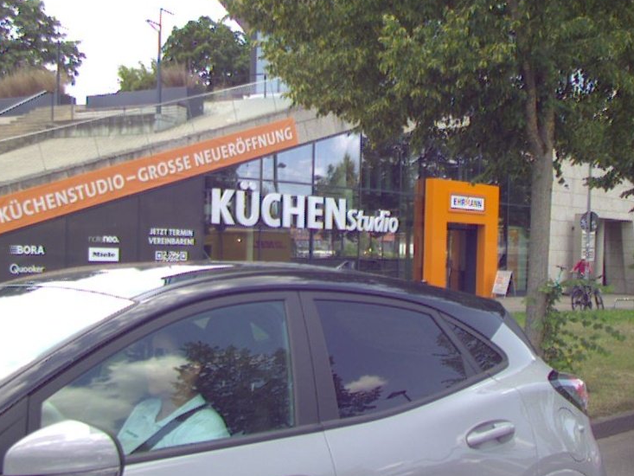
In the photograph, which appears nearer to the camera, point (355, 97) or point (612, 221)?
point (355, 97)

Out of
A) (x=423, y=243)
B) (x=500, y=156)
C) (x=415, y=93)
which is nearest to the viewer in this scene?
(x=415, y=93)

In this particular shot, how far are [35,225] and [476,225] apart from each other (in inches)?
677

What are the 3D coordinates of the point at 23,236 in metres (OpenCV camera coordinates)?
(-6.96, -0.04, 20.11)

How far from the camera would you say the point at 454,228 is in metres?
32.8

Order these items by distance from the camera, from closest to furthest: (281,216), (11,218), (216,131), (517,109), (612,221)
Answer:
(517,109) → (11,218) → (216,131) → (281,216) → (612,221)

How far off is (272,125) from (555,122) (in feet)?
45.6

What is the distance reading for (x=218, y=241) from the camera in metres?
41.8

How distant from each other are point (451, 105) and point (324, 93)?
263cm

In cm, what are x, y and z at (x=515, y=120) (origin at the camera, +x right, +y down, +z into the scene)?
(234, -133, 1032)

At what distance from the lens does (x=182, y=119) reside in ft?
85.5

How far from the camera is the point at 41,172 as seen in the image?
67.6 ft

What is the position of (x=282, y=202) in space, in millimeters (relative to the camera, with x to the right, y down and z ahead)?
(-1051, -979, 25438)

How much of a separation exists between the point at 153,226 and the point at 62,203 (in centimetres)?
258

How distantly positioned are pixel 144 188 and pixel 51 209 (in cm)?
259

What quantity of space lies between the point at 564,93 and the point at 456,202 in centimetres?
1883

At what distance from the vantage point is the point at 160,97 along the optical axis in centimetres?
2666

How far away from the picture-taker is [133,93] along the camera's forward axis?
89.1 feet

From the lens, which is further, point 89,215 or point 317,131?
point 317,131

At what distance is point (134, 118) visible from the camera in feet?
83.0

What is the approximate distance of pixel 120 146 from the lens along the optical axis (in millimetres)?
22994

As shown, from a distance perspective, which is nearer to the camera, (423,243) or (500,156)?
(500,156)

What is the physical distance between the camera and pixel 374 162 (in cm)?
4699
